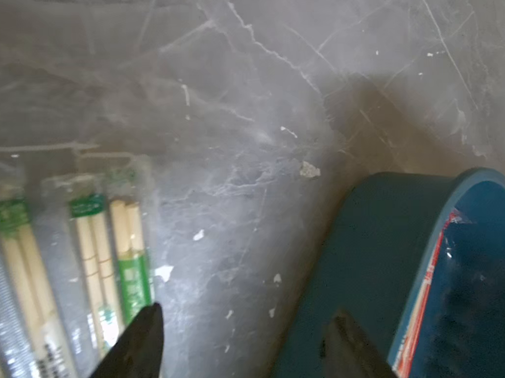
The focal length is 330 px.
Question: Advance the TCP 20 cm along its approach direction: would it remain short of the dark teal plastic tray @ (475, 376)? Return a boolean.
Answer: False

Question: I'm trying to aim at the dark teal plastic tray — tell me the sideways and up/down shift.
Answer: Right by 16.5 cm; down by 15.0 cm.

